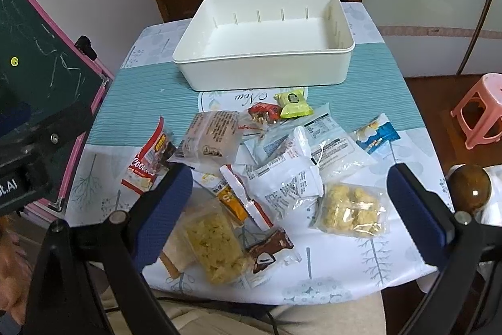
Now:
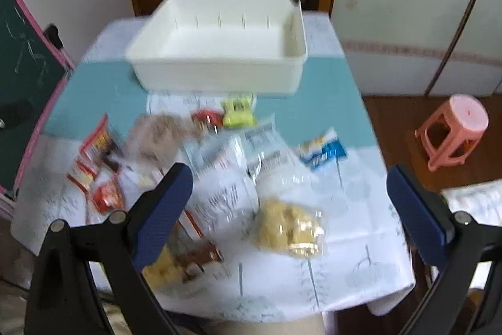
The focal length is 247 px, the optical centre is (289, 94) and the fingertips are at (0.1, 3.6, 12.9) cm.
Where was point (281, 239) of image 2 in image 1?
[347, 220]
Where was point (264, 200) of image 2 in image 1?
[328, 186]
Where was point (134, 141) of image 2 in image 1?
[194, 141]
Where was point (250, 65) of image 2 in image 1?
[300, 57]
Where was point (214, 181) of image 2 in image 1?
[284, 170]
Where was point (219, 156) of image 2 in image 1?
[287, 147]
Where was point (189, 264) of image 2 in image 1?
[260, 254]
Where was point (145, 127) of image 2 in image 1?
[204, 126]
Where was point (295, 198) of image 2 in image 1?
[356, 181]
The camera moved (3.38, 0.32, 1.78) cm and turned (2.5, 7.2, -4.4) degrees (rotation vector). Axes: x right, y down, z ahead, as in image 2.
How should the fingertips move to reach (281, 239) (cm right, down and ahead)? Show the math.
Same point in image 1: (347, 220)
Lens distortion: too large to triangulate
Depth by eye: about 24.5 cm
Right of the camera: about -0.9 cm
Down from the camera: about 16.3 cm
From the fingertips = (right, down, depth) - fingertips = (-0.9, 16.3, 24.5) - (0.1, 3.6, 12.9) = (-1.0, 12.7, 11.6) cm
Would the fingertips close on that exact spot? no
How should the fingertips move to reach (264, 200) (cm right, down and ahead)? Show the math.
Same point in image 1: (328, 186)
Lens distortion: too large to triangulate
Depth by eye: about 27.8 cm
Right of the camera: about -3.0 cm
Down from the camera: about 12.8 cm
From the fingertips = (right, down, depth) - fingertips = (-3.0, 12.8, 27.8) - (0.1, 3.6, 12.9) = (-3.1, 9.2, 14.9) cm
Would the fingertips close on that exact spot? no
